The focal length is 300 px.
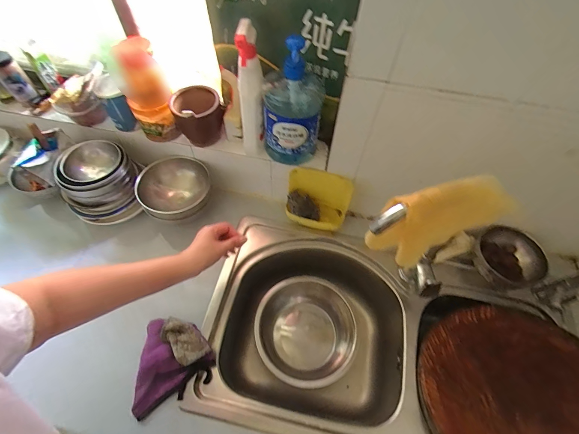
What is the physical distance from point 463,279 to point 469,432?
33.6 centimetres

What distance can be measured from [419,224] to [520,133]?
26.1 centimetres

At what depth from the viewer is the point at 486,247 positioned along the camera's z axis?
0.736 metres

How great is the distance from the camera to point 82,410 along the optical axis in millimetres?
646

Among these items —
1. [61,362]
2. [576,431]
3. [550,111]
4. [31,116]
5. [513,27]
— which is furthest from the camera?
[31,116]

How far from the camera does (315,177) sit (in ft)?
2.311

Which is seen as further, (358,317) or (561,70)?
(358,317)

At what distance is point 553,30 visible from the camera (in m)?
0.422

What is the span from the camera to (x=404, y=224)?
42.4 cm

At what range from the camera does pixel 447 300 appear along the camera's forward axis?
2.525ft

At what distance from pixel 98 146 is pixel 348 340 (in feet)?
2.494

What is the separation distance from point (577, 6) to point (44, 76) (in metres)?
1.037

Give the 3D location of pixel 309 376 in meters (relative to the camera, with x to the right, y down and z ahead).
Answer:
(0.048, 0.379, 0.709)

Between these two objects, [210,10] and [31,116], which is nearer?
[210,10]

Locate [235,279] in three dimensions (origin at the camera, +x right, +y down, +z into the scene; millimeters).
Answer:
(-131, 150, 721)

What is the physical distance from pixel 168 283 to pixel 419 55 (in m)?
0.535

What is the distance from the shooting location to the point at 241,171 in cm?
78.5

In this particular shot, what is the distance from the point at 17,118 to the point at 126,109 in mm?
358

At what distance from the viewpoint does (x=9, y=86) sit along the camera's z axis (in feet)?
2.375

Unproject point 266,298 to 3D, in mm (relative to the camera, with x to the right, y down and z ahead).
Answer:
(-60, 208, 766)

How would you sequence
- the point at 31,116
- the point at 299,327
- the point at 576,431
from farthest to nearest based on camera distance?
the point at 299,327 → the point at 31,116 → the point at 576,431

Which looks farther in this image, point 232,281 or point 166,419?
point 232,281

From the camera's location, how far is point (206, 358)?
1.977ft
